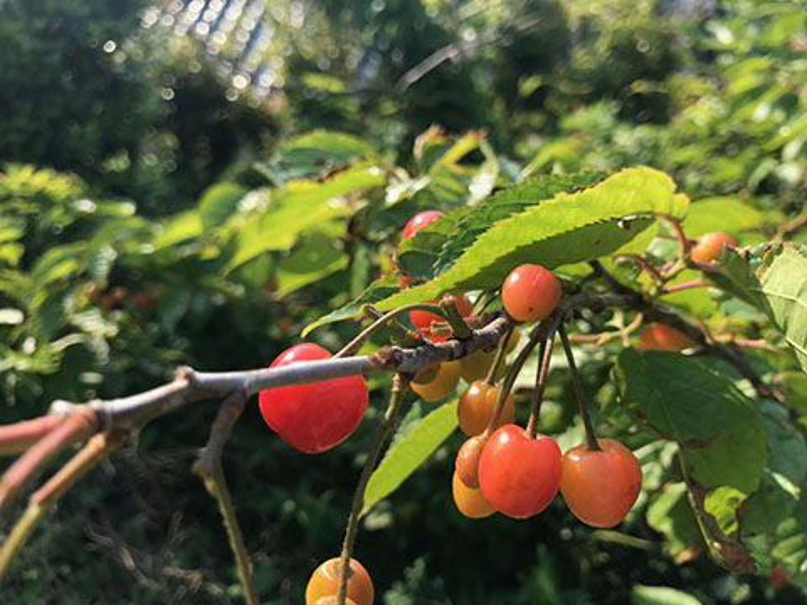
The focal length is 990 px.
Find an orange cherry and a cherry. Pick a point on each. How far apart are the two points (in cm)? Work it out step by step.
Orange cherry: at (601, 483), depth ≈ 15.4 cm
Cherry: at (313, 405), depth ≈ 14.2 cm
Offset in the image plane ≈ 4.5 cm
Depth offset = 15.4 - 14.2 = 1.2 cm
Total distance = √(offset in the image plane² + depth offset²) = √(4.5² + 1.2²) = 4.7 cm
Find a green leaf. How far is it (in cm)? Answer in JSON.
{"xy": [557, 232], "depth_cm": 16.3}
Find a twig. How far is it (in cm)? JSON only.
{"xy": [458, 52], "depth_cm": 73.1}
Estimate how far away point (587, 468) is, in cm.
15.5
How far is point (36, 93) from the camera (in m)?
0.93
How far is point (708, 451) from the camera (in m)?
0.19
